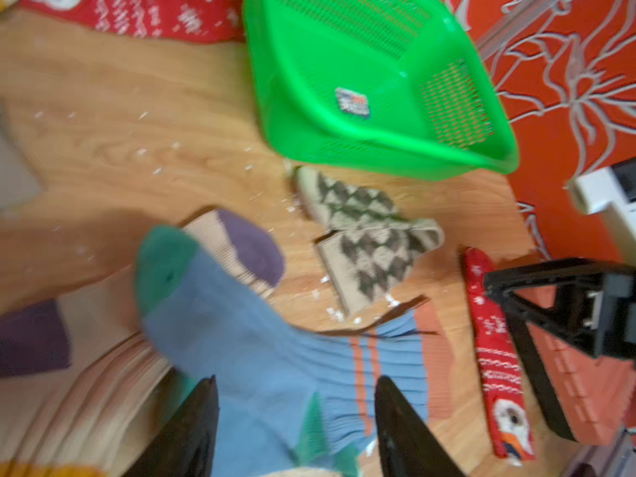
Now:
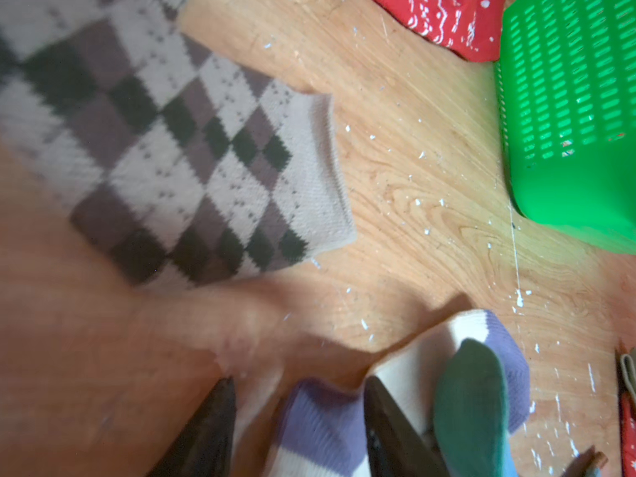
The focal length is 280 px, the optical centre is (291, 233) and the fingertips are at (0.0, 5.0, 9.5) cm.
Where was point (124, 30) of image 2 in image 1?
out of view
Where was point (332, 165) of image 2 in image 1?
[11, 144]
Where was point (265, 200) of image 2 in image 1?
out of view
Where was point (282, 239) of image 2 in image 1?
out of view
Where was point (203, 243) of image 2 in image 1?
out of view
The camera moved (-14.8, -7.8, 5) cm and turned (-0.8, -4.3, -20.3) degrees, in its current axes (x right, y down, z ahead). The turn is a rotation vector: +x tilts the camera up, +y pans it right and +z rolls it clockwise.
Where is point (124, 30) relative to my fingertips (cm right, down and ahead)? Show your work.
Same point in image 1: out of view, so can't triangulate
Depth ≈ 7.8 cm
Right of the camera ≈ -4.7 cm
Down from the camera ≈ -5.3 cm
Offset = (right, down, depth) - fingertips = (-4.7, -5.3, 7.8) - (0.0, 5.0, 9.5) = (-4.7, -10.3, -1.7) cm
Between the fingers? no
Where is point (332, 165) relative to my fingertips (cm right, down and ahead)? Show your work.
Same point in image 1: (11, 144)
Lens distortion: small
Without the rotation = (11, 144) rotated by (0.8, 4.3, 20.3) degrees = (93, 62)
Parallax in x = 93 - 332 = -239 px
Pixels from centre = 93 - 291 = -198 px
Depth = (focal length * move right - pixels from centre * move ahead) / parallax = (280 * (-14.8) - (-198) * 5) / (-239) = (-4144 - (-990)) / (-239) = -3154 / (-239) = 13.2 cm
Right of the camera ≈ 1.9 cm
Down from the camera ≈ -3.0 cm
Offset = (right, down, depth) - fingertips = (1.9, -3.0, 13.2) - (0.0, 5.0, 9.5) = (1.9, -8.0, 3.7) cm
Between the fingers? no
